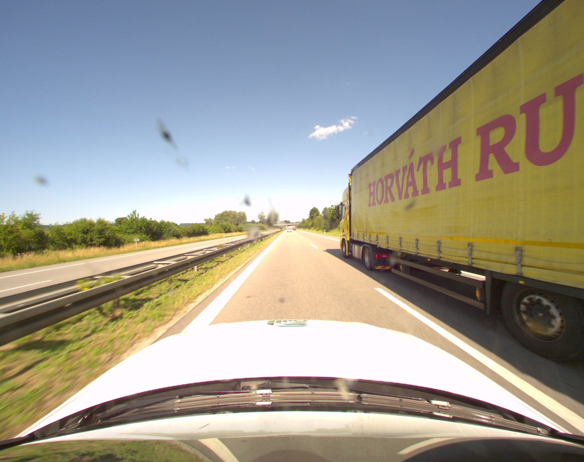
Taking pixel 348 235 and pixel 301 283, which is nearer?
pixel 301 283

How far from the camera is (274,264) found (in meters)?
10.3

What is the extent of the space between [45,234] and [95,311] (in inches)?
1273

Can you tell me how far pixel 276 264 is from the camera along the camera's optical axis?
406 inches

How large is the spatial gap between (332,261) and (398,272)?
3.99m

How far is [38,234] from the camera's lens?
82.1 feet

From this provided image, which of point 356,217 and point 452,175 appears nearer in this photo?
point 452,175

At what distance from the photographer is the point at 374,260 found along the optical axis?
809 centimetres

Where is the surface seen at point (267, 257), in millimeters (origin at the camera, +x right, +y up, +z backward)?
(-1264, -1353, -12843)

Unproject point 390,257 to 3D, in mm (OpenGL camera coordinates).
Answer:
(2704, -722, -6904)

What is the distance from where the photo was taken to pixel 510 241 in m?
3.22

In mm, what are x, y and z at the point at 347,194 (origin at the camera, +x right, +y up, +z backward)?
(2704, 1765, -12048)

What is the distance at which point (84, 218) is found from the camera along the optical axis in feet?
97.6

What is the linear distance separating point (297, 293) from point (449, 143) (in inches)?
166

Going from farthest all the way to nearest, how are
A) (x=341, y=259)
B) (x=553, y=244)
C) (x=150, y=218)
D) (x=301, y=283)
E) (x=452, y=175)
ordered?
(x=150, y=218), (x=341, y=259), (x=301, y=283), (x=452, y=175), (x=553, y=244)

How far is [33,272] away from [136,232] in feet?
106

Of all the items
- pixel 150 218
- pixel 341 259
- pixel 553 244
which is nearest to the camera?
pixel 553 244

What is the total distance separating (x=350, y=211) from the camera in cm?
1125

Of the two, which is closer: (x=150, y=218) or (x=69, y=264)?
(x=69, y=264)

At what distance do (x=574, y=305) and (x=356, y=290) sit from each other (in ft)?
11.9

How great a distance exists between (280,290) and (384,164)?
15.2ft

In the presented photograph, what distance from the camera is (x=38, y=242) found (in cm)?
2521

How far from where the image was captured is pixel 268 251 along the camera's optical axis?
1601 cm
